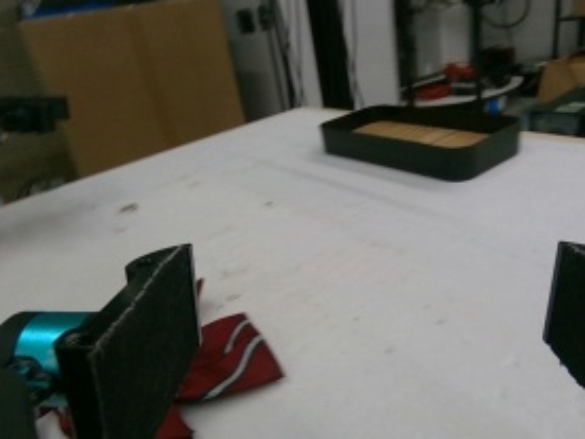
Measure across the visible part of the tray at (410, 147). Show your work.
True span ≈ 19.5 cm
Edges: (324, 139), (517, 146)
Span in pixels = √((517 − 324)² + (146 − 139)²) = 193 px
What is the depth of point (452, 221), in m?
0.328
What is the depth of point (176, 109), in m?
1.565
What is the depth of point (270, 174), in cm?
48.6
